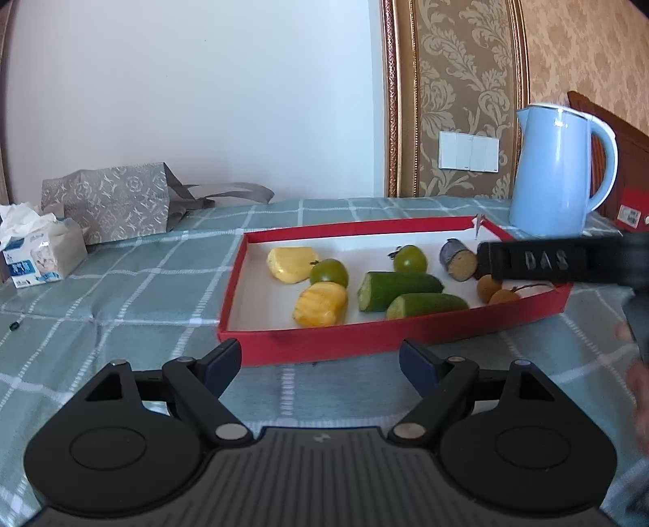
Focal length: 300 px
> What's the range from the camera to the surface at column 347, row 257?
Around 34.8 centimetres.
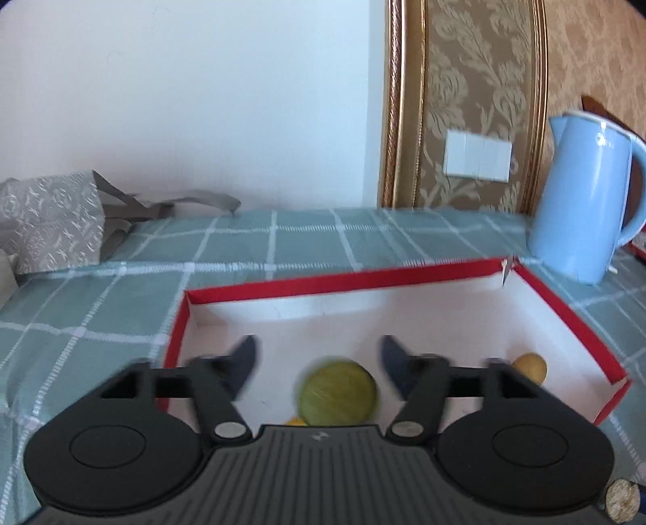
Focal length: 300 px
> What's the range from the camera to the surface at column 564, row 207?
Around 30.6 centimetres.
